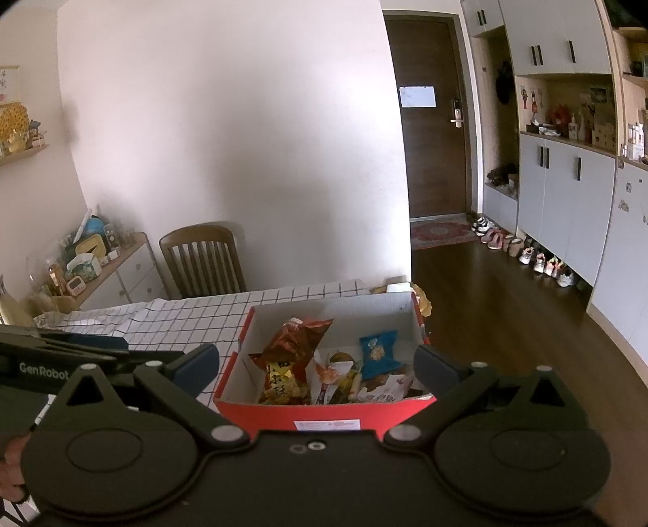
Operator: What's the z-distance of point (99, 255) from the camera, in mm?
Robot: 1126 mm
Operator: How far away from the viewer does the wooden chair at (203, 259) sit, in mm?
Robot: 1373 mm
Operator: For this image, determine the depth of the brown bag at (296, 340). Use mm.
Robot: 407 mm
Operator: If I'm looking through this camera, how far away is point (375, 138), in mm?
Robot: 1137 mm
